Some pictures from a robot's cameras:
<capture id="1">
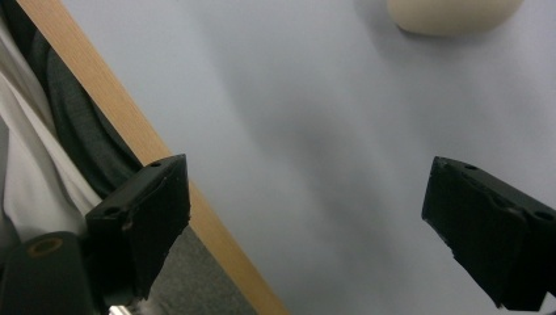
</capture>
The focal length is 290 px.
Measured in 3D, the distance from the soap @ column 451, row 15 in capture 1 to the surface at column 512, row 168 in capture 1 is 9.2 cm.
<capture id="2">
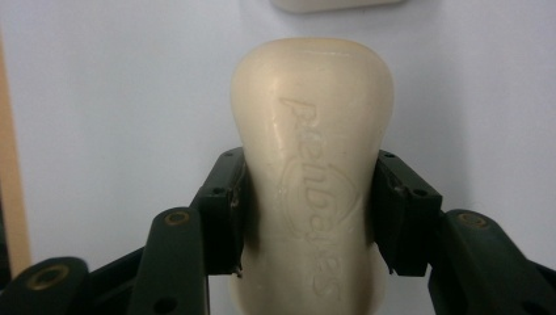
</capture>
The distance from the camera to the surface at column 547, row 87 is 17.2 cm.
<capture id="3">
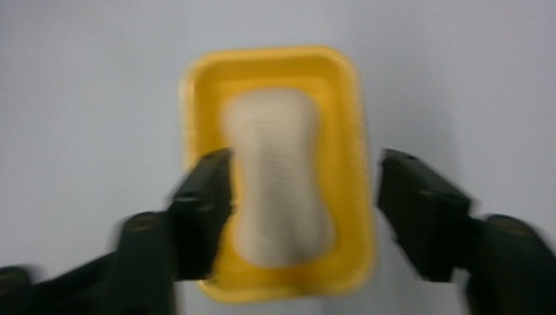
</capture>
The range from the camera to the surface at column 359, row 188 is 14.7 cm.
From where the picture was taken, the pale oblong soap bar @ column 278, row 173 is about 13.9 cm away.
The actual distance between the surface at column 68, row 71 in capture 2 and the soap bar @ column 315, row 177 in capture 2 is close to 17.9 cm.
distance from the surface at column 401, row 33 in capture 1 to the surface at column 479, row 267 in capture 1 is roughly 10.8 cm
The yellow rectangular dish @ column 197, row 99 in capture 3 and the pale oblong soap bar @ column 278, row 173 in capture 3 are 6.0 cm apart.
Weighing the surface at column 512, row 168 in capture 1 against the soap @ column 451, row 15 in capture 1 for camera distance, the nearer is the soap @ column 451, row 15 in capture 1.
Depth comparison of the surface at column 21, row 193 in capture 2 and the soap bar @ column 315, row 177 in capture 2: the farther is the surface at column 21, row 193 in capture 2.
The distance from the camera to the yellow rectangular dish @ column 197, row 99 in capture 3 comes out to 15.3 cm.
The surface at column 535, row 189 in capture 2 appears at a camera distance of 17.4 cm.
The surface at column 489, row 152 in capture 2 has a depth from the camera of 17.3 cm.
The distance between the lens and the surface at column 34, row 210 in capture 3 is 17.4 cm.
